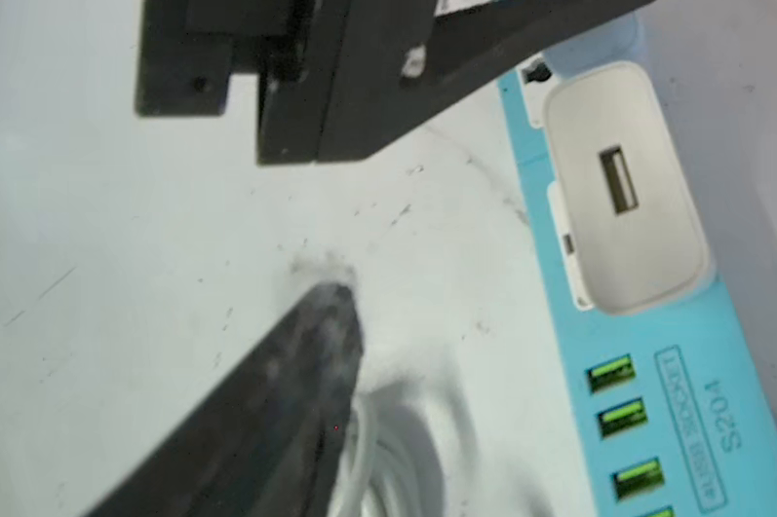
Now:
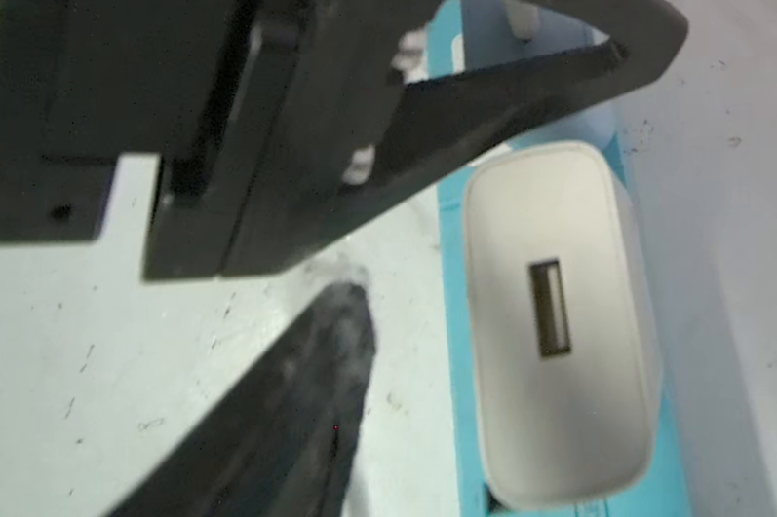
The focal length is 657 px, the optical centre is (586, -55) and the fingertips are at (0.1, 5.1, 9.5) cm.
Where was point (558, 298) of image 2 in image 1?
[623, 173]
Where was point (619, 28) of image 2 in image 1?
out of view
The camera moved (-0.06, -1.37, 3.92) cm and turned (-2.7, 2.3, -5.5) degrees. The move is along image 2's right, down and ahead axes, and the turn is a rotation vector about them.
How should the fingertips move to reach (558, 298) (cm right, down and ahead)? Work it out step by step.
Match in image 1: (623, 173)
Lens distortion: small
With the camera's turn undone = (623, 173) rotated by (2.7, -2.3, 5.5) degrees = (576, 140)
Disparity in y = 140 − 298 = -158 px
Pixels from centre = 140 − (-55) = 195 px
Depth = (focal length × move down − pixels from centre × move ahead) / disparity = (657 × (-1.37) − 195 × 3.92) / (-158) = (-900.09 − 764.4) / (-158) = -1664.49 / (-158) = 10.5 cm
Right of the camera ≈ -0.5 cm
Down from the camera ≈ 5.3 cm
Offset = (right, down, depth) − fingertips = (-0.5, 5.3, 10.5) − (0.1, 5.1, 9.5) = (-0.6, 0.2, 1.0) cm
Between the fingers? maybe
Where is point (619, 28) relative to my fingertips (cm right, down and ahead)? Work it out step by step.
Match in image 1: out of view, so can't triangulate
Estimated depth ≈ 11.4 cm
Right of the camera = (x − centre x) × depth / focal length = (619 − 586) × 11.4 / 657 = 0.6 cm
Down from the camera = (y − centre y) × depth / focal length = (28 − (-55)) × 11.4 / 657 = 1.4 cm
Offset = (right, down, depth) − fingertips = (0.6, 1.4, 11.4) − (0.1, 5.1, 9.5) = (0.5, -3.7, 1.9) cm
Between the fingers? no
